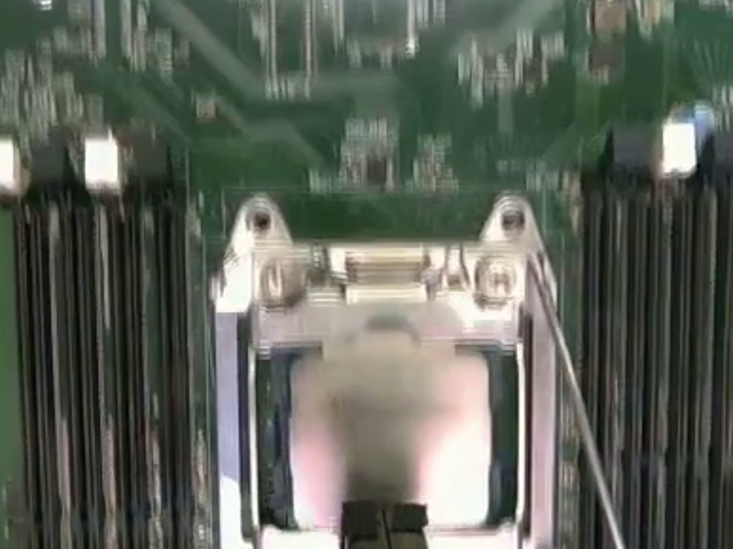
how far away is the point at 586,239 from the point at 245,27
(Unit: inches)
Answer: roughly 3.5 inches
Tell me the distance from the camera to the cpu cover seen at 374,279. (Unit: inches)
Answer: roughly 6.4 inches
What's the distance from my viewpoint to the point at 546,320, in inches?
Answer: roughly 6.6 inches
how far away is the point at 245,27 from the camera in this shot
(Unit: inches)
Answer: roughly 6.3 inches
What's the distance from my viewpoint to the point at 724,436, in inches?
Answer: roughly 6.7 inches
